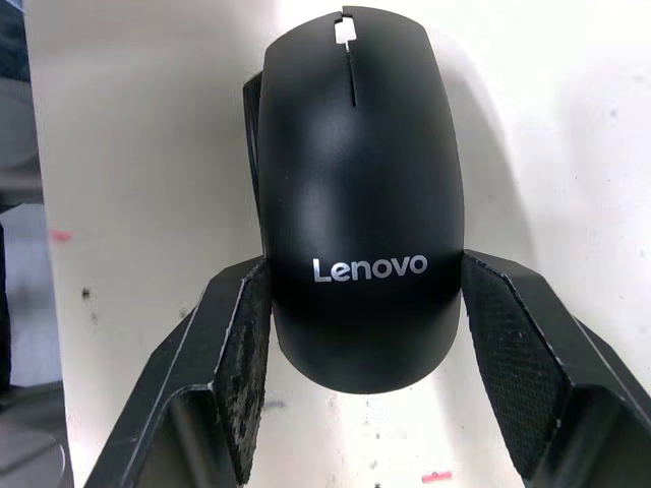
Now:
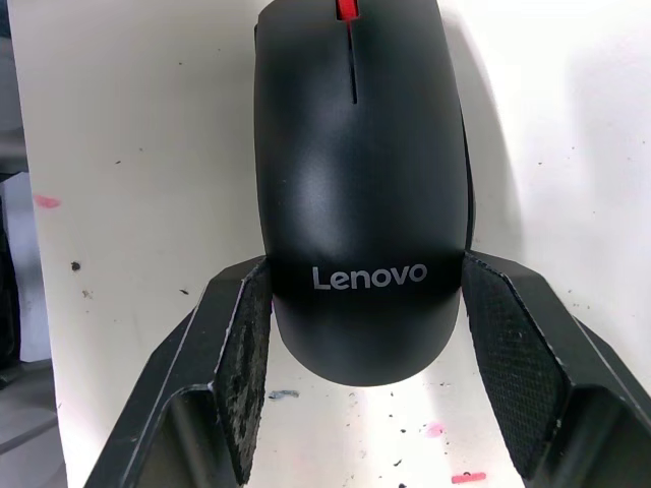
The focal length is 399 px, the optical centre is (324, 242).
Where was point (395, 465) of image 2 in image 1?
[372, 467]
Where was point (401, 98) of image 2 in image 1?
moved
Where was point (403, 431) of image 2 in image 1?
[380, 437]
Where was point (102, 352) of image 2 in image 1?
[108, 370]
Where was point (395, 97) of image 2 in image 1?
moved
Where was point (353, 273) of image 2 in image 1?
moved
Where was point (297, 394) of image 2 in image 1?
[287, 406]
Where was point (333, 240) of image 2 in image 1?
moved
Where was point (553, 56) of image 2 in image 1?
[501, 107]
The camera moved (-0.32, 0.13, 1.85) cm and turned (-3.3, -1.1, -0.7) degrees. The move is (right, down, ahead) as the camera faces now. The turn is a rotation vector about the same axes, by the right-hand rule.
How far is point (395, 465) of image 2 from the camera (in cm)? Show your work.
In image 1: (372, 467)
Lens distortion: small
Corrected for the turn = (372, 467) rotated by (3.3, 1.1, 0.7) degrees = (376, 439)
Shift in y = 439 - 465 = -26 px
Pixels from centre = 439 - 242 = 197 px
Depth = (focal length × move down - pixels from centre × move ahead) / shift = (399 × 0.13 - 197 × 1.85) / (-26) = (51.87 - 364.45) / (-26) = -312.58 / (-26) = 12.0 cm
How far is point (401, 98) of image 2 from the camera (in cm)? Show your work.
In image 1: it moved, so can't triangulate
Depth ≈ 9.1 cm
